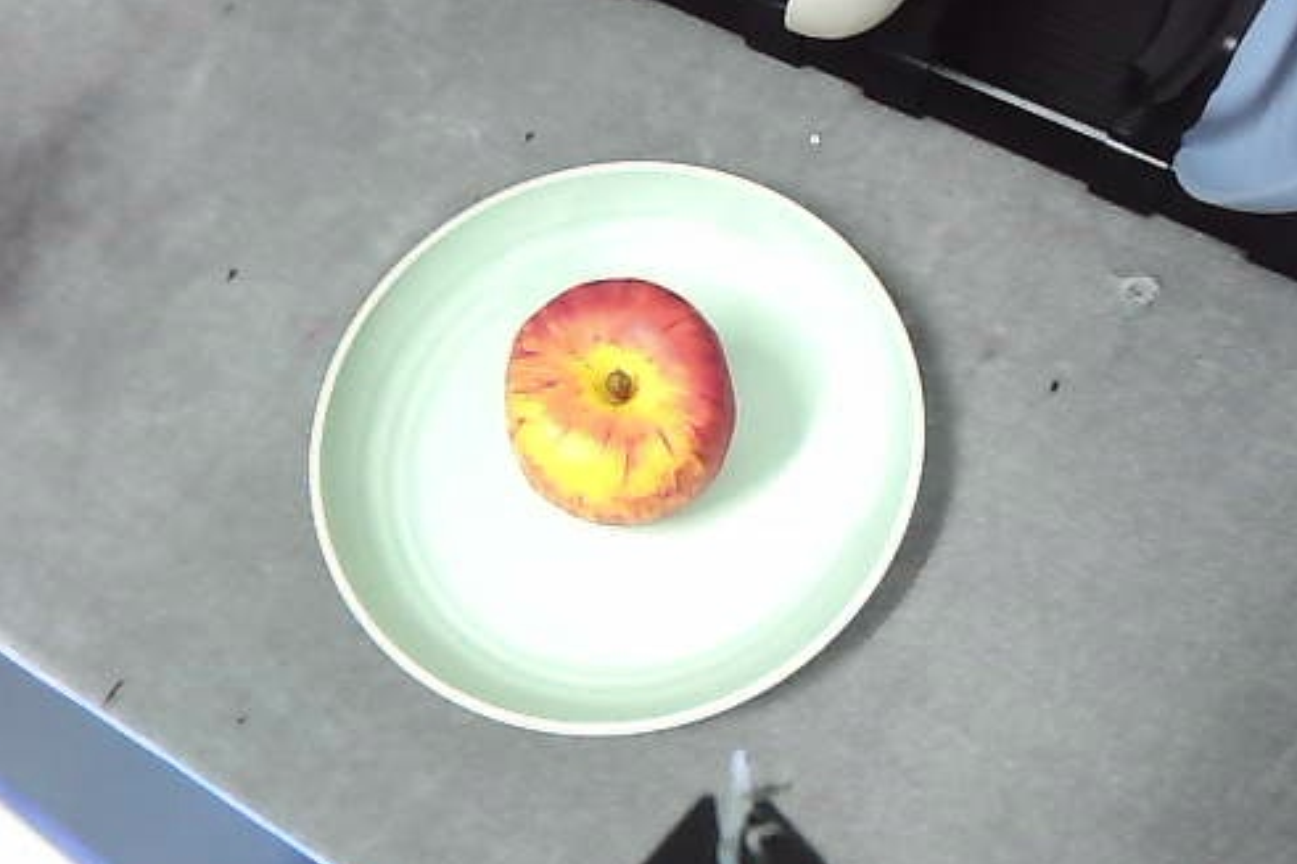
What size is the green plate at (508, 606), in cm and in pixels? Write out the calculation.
Actual span: about 20.1 cm
Opposite edges: (310, 449), (923, 449)
Span in the image = 923 - 310 = 613 px
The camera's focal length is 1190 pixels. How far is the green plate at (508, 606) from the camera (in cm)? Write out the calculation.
Depth = focal length * actual span / span in the image = 1190 * 20.1 / 613 = 39.0 cm
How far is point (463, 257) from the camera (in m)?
0.416
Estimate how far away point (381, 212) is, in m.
0.447
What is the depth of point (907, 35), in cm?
40.7
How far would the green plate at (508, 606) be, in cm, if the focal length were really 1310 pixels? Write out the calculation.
Depth = focal length * actual span / span in the image = 1310 * 20.1 / 613 = 43.0 cm
